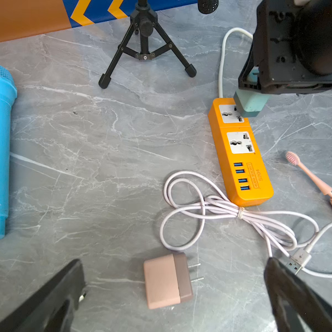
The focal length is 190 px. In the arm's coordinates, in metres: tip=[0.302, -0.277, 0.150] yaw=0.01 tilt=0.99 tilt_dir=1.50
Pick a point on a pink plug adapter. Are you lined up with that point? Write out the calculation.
Pink plug adapter: at (165, 284)
Going straight down, the gripper lands at: (163, 272)
Offset right in the picture ≈ 0.004 m
Offset up in the picture ≈ -0.011 m
Picture right, in the arm's axes = (cos(yaw), sin(yaw)) = (cos(0.01), sin(0.01)) = (1.000, 0.010)
Picture up, in the arm's axes = (-sin(yaw), cos(yaw)) = (-0.010, 1.000)
Move = offset right × picture right + offset up × picture up = 0.004 × (1.000, 0.010) + (-0.011) × (-0.010, 1.000) = (0.004, -0.011) m
Goal = tip + move = (0.302, -0.277) + (0.004, -0.011) = (0.306, -0.288) m
Distance to move = √(0.004² + (-0.011)²) = 0.012 m
Lined up (within 0.02 m)? 0.012 < 0.02, so yes
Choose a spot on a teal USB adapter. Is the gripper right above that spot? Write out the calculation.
Teal USB adapter: at (250, 102)
Going straight down, the gripper lands at: (163, 272)
Offset right in the picture ≈ 0.105 m
Offset up in the picture ≈ 0.179 m
Picture right, in the arm's axes = (cos(yaw), sin(yaw)) = (cos(0.01), sin(0.01)) = (1.000, 0.010)
Picture up, in the arm's axes = (-sin(yaw), cos(yaw)) = (-0.010, 1.000)
Move = offset right × picture right + offset up × picture up = 0.105 × (1.000, 0.010) + 0.179 × (-0.010, 1.000) = (0.103, 0.180) m
Goal = tip + move = (0.302, -0.277) + (0.103, 0.180) = (0.405, -0.097) m
Distance to move = √(0.103² + 0.180²) = 0.207 m
Lined up (within 0.02 m)? 0.207 ≥ 0.02, so no
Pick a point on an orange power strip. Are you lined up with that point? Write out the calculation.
Orange power strip: at (240, 172)
Going straight down, the gripper lands at: (163, 272)
Offset right in the picture ≈ 0.099 m
Offset up in the picture ≈ 0.107 m
Picture right, in the arm's axes = (cos(yaw), sin(yaw)) = (cos(0.01), sin(0.01)) = (1.000, 0.010)
Picture up, in the arm's axes = (-sin(yaw), cos(yaw)) = (-0.010, 1.000)
Move = offset right × picture right + offset up × picture up = 0.099 × (1.000, 0.010) + 0.107 × (-0.010, 1.000) = (0.098, 0.108) m
Goal = tip + move = (0.302, -0.277) + (0.098, 0.108) = (0.400, -0.169) m
Distance to move = √(0.098² + 0.108²) = 0.146 m
Lined up (within 0.02 m)? 0.146 ≥ 0.02, so no
